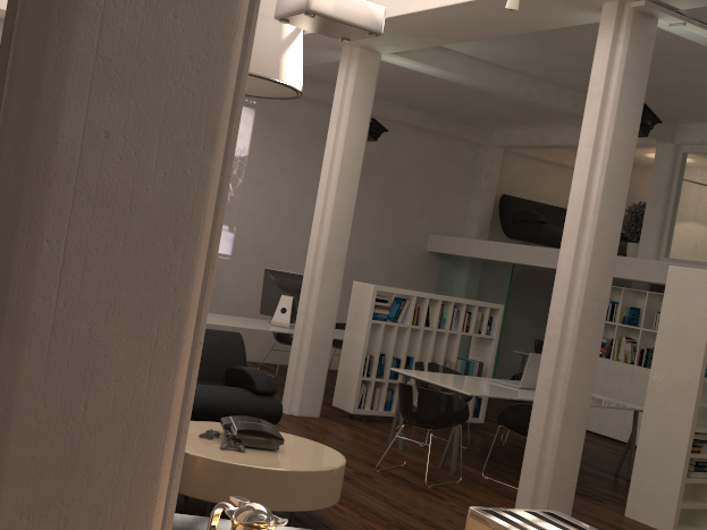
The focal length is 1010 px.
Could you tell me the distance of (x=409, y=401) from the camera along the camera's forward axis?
1063 centimetres

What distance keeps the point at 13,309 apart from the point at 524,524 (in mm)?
1856

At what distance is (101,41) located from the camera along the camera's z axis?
201cm

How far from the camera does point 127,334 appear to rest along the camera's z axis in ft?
6.87

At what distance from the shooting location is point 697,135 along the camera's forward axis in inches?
648

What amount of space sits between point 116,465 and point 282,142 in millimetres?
16807

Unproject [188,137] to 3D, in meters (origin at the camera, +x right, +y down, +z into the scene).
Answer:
(-0.35, -0.27, 2.12)

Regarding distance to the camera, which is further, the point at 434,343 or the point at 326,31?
the point at 434,343

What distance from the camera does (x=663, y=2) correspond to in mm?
9292

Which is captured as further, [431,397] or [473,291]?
[473,291]

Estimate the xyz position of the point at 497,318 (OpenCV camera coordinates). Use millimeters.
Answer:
(2153, 798, 15053)

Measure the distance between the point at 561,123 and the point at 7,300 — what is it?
1748cm

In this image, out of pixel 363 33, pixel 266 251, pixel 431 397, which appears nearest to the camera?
pixel 363 33

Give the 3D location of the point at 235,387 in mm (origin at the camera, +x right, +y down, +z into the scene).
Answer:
(-1305, 1355, 11092)

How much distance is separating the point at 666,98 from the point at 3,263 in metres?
14.2

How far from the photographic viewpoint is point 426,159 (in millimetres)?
20445

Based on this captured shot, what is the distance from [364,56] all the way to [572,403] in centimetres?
603

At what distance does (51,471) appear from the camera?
2.03 meters

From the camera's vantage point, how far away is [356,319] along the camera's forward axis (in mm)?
14018

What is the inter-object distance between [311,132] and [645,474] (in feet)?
34.1

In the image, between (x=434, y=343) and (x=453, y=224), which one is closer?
(x=434, y=343)

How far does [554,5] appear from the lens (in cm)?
995

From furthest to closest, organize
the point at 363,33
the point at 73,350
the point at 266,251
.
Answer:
the point at 266,251 → the point at 363,33 → the point at 73,350
